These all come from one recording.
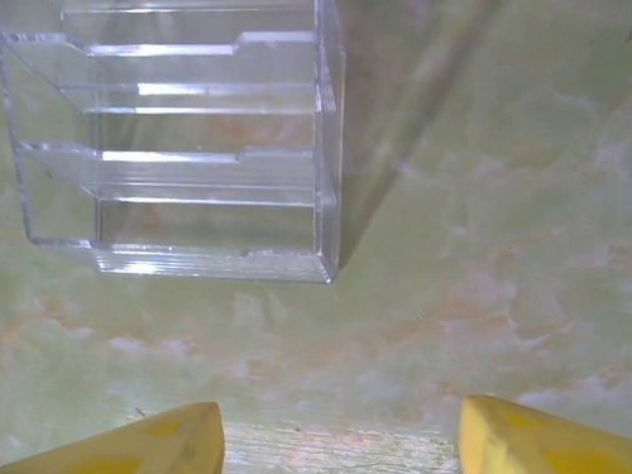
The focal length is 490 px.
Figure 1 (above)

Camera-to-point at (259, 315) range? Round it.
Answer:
About 8 inches
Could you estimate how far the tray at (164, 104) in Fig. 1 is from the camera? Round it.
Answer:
About 8 inches
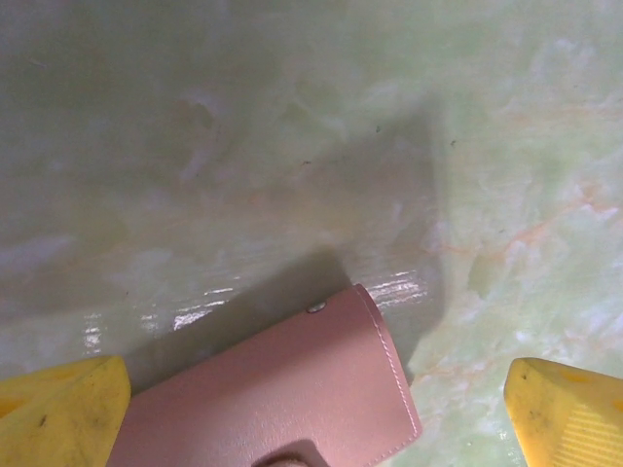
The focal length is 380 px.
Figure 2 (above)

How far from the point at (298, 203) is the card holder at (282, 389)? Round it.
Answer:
About 2 inches
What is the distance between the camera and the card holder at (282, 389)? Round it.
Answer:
About 4 inches
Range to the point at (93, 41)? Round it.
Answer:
About 3 inches
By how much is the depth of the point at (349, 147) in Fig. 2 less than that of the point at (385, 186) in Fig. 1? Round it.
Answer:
3 inches
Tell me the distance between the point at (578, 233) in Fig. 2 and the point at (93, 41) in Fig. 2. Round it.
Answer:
About 7 inches
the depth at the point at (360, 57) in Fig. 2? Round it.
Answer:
About 4 inches
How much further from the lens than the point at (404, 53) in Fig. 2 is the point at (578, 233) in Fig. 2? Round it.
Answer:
About 2 inches
